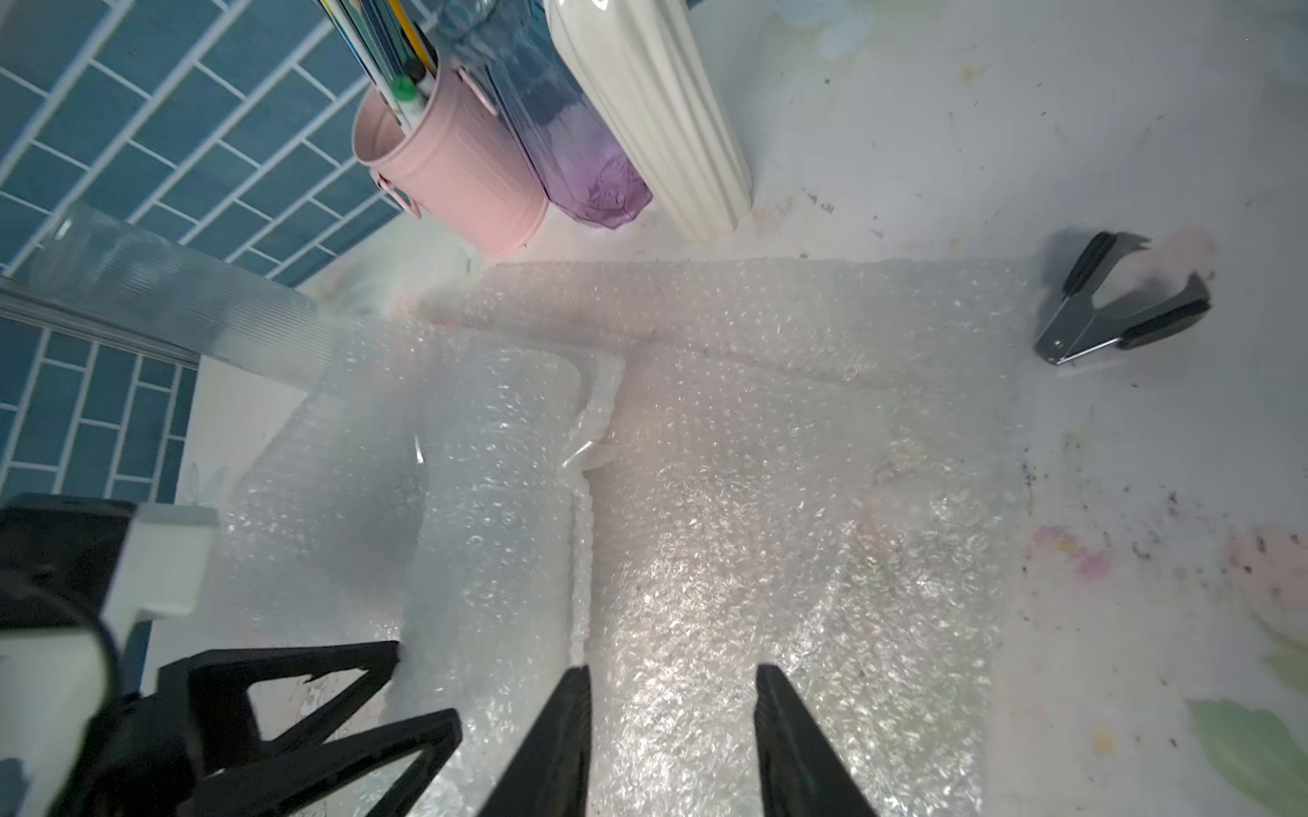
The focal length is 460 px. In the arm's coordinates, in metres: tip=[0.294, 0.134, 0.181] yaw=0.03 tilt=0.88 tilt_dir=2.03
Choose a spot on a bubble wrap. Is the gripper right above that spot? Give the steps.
Bubble wrap: at (801, 495)
Spot straight below the gripper: (807, 625)
Error right in the image ~ 0.002 m
Error up in the image ~ 0.063 m
Image right, in the arm's axes = (cos(yaw), sin(yaw)) = (cos(0.03), sin(0.03)) = (1.000, 0.030)
Image up, in the arm's axes = (-sin(yaw), cos(yaw)) = (-0.030, 1.000)
Move = error right * image right + error up * image up = 0.002 * (1.000, 0.030) + 0.063 * (-0.030, 1.000) = (0.000, 0.063) m
New position = tip + move = (0.294, 0.134) + (0.000, 0.063) = (0.294, 0.197) m
Distance to move = sqrt(0.000**2 + 0.063**2) = 0.063 m
Lined up (within 0.02 m)? 0.063 >= 0.02, so no
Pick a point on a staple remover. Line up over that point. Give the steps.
Staple remover: at (1083, 330)
Spot straight below the gripper: (807, 625)
Error right in the image ~ 0.134 m
Error up in the image ~ 0.123 m
Image right, in the arm's axes = (cos(yaw), sin(yaw)) = (cos(0.03), sin(0.03)) = (1.000, 0.030)
Image up, in the arm's axes = (-sin(yaw), cos(yaw)) = (-0.030, 1.000)
Move = error right * image right + error up * image up = 0.134 * (1.000, 0.030) + 0.123 * (-0.030, 1.000) = (0.130, 0.127) m
New position = tip + move = (0.294, 0.134) + (0.130, 0.127) = (0.424, 0.261) m
Distance to move = sqrt(0.130**2 + 0.127**2) = 0.182 m
Lined up already (within 0.02 m)? 0.182 >= 0.02, so no
